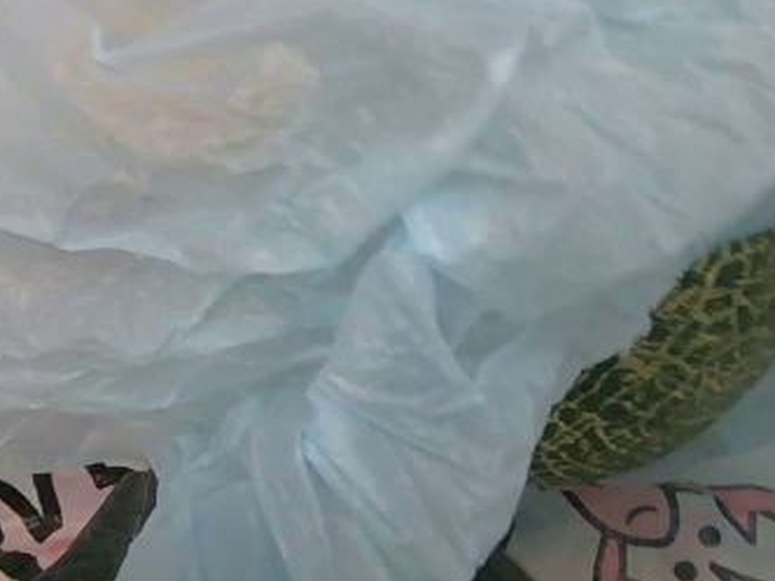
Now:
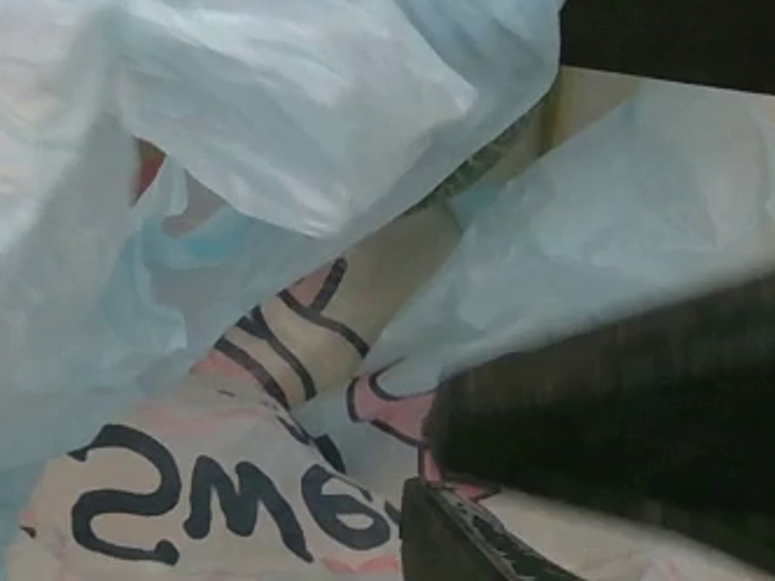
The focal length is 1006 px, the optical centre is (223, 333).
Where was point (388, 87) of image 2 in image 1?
moved
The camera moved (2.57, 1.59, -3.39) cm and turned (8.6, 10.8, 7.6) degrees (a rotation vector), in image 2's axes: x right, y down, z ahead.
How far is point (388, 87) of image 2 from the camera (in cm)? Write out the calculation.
In image 1: it moved, so can't triangulate
Depth by eye ≈ 10.6 cm
